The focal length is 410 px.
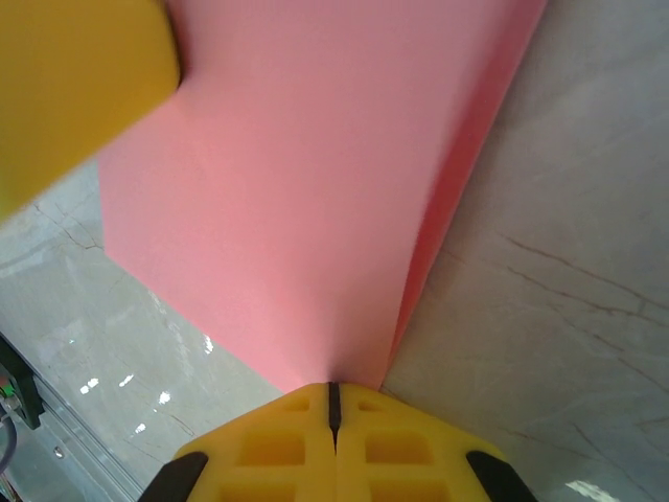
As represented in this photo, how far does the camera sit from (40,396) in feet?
0.97

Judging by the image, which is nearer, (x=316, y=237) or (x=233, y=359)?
(x=316, y=237)

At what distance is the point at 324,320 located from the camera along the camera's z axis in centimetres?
8.5

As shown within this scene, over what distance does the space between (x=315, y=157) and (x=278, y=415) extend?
0.05 m

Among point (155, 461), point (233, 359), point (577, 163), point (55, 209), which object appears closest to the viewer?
point (577, 163)

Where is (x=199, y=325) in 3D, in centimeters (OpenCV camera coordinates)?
(-3.8, 2.1, 11.9)

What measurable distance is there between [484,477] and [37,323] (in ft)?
0.81

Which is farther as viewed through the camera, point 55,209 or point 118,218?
point 55,209

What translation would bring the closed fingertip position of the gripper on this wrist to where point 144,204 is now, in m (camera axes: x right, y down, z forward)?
(-0.051, -0.048, 0.016)

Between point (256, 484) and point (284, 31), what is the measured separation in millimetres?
67

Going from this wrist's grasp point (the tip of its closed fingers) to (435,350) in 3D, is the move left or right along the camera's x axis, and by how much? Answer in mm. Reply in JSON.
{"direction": "right", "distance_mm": 17}

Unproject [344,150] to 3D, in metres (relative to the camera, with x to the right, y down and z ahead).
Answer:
(0.002, -0.016, 0.065)

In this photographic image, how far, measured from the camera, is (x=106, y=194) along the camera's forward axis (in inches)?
4.72

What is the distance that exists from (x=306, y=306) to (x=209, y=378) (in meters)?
0.06

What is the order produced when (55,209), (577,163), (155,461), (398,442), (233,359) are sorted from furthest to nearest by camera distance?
1. (155,461)
2. (55,209)
3. (233,359)
4. (398,442)
5. (577,163)

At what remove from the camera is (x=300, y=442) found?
70mm

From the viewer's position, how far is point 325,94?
0.207 feet

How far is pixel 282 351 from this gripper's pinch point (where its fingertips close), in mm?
18

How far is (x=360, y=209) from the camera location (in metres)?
0.07

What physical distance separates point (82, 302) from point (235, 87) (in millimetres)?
139

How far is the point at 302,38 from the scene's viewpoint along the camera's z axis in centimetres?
6.1

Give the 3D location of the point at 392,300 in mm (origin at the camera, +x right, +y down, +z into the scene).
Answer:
(11, 9, 73)

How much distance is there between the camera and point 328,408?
7.8 centimetres

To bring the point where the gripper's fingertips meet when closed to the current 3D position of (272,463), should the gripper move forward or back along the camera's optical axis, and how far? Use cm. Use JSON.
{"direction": "back", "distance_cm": 2.0}

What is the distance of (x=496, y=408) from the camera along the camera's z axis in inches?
2.78

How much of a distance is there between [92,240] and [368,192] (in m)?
0.11
